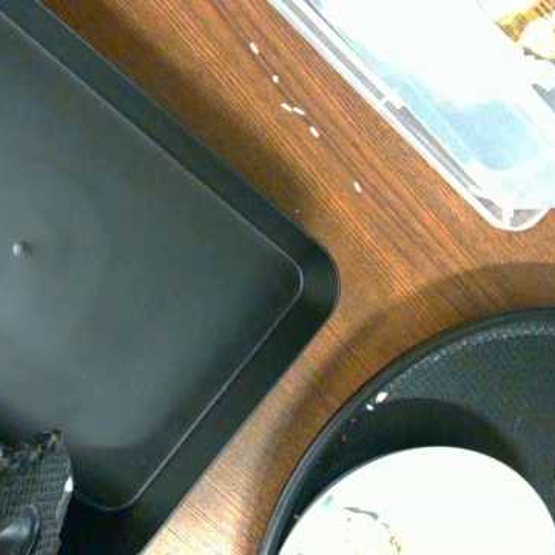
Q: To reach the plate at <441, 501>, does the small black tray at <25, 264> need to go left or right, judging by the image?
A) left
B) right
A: B) right
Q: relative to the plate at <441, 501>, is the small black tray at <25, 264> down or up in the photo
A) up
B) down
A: A) up
